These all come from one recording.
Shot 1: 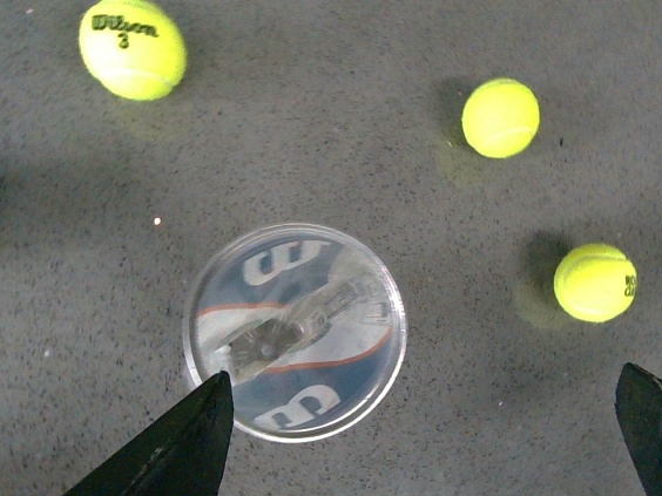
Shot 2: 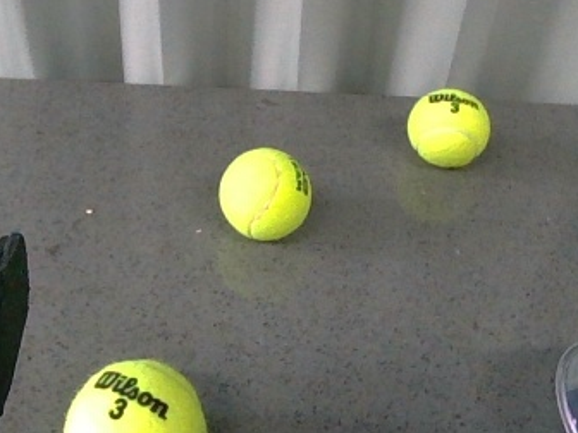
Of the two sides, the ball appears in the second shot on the left.
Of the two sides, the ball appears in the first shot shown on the left.
